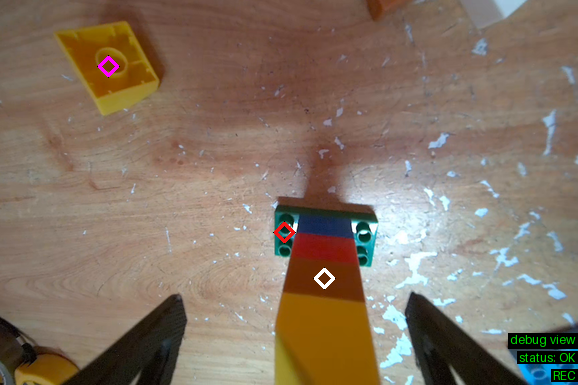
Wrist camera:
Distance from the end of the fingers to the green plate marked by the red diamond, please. 5.3 centimetres
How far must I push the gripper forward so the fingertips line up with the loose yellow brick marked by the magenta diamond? 6.9 centimetres
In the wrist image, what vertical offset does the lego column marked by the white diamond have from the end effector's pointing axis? 1.0 centimetres up
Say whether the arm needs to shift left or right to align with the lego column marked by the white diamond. right
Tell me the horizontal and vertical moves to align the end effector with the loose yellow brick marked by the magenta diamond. 9.8 centimetres to the left and 8.3 centimetres up
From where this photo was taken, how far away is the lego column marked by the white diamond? 9.5 centimetres
